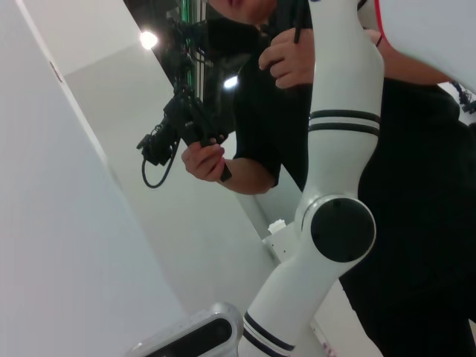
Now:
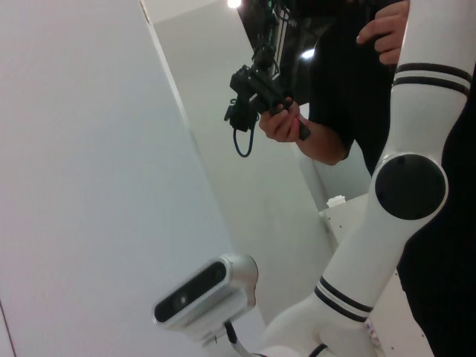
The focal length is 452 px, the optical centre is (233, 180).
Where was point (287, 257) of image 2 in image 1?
[237, 290]
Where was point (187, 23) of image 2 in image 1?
[104, 69]
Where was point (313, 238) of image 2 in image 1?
[259, 266]
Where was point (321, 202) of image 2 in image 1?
[263, 229]
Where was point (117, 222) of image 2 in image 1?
[50, 295]
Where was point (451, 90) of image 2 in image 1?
[363, 133]
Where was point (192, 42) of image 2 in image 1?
[111, 87]
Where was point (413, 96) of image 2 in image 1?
[330, 141]
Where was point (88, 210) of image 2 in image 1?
[16, 287]
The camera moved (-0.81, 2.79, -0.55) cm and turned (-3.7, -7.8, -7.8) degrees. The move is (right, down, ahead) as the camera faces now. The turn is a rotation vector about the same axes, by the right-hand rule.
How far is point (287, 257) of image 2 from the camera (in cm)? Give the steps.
In image 1: (237, 290)
Lens distortion: small
Corrected for the turn = (237, 290) rotated by (3.7, 7.8, 7.8) degrees = (285, 264)
Disparity in y = 264 - 257 = 7 px, too small to triangulate
Depth: about 186.7 cm
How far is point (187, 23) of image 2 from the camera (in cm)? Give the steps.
In image 1: (104, 69)
Lens distortion: small
Corrected for the turn = (104, 69) rotated by (3.7, 7.8, 7.8) degrees = (184, 29)
Disparity in y = 29 - 23 = 6 px, too small to triangulate
Depth: about 213.8 cm
